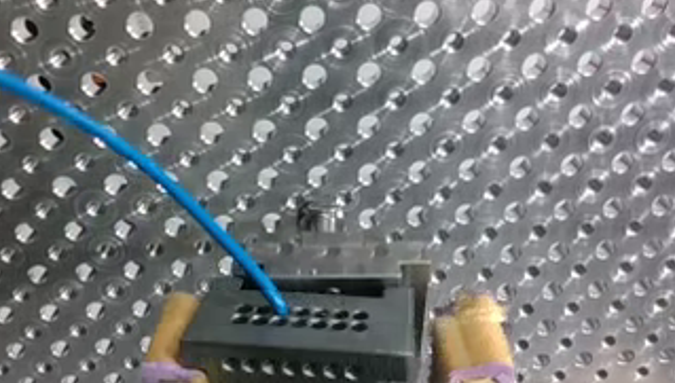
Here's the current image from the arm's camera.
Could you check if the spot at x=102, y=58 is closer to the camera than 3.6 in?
no
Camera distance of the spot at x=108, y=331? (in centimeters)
28
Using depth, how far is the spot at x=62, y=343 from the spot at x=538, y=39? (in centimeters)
24
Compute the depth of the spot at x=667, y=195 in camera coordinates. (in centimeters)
26
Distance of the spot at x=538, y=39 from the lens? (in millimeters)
233
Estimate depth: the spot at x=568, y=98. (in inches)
10
